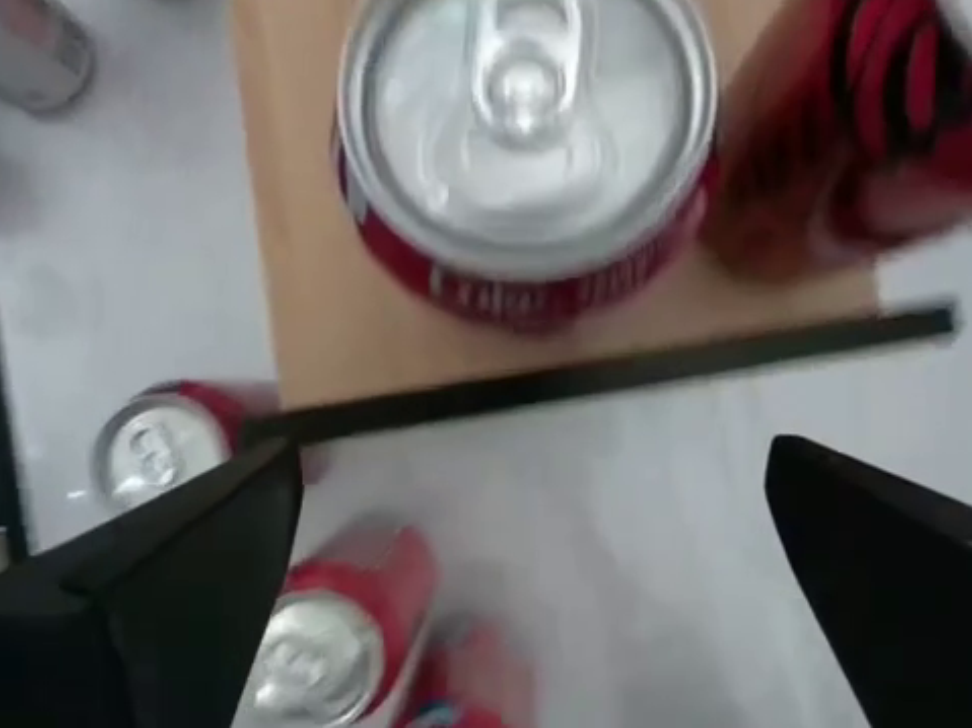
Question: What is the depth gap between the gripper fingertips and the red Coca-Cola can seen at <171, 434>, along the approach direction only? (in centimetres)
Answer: 13.1

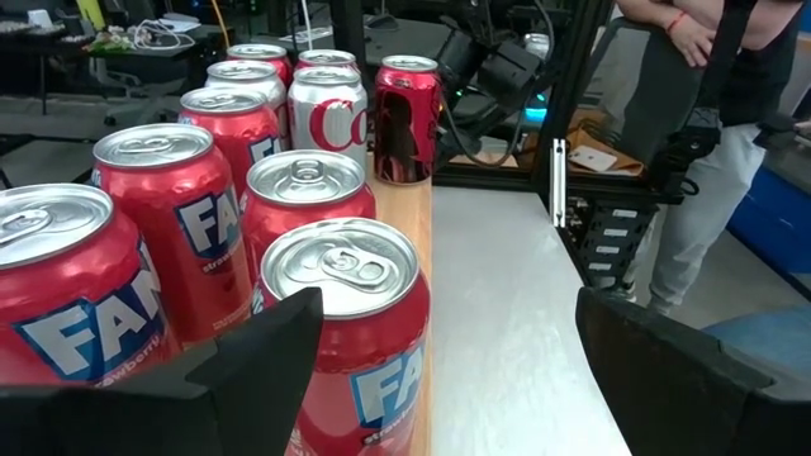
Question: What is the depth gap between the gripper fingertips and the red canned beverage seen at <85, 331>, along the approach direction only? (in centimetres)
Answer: 3.0

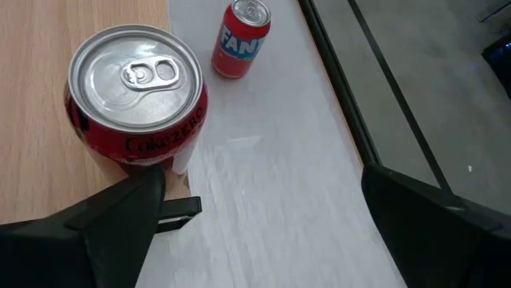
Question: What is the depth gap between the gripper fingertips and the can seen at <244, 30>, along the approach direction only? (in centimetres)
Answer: 29.5

